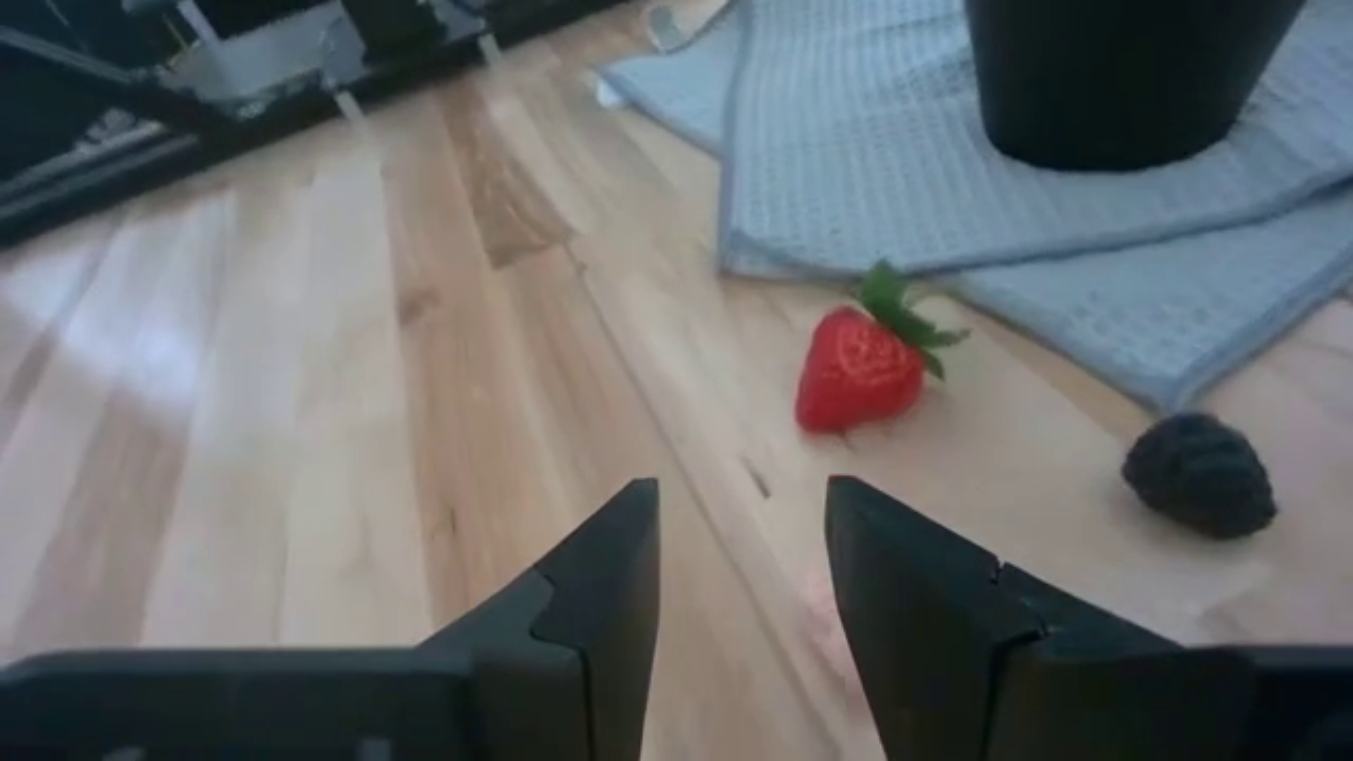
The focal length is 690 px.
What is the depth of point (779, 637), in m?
0.154
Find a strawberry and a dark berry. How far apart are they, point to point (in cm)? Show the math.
Strawberry: at (872, 360), depth ~ 17.2 cm
Dark berry: at (1195, 474), depth ~ 13.8 cm
Offset in the image plane ~ 6.2 cm
Depth offset = 17.2 - 13.8 = 3.4 cm
Straight-line distance = sqrt(offset in the image plane**2 + depth offset**2) = sqrt(6.2**2 + 3.4**2) = 7.1 cm
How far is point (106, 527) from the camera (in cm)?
23.6
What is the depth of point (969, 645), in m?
0.063
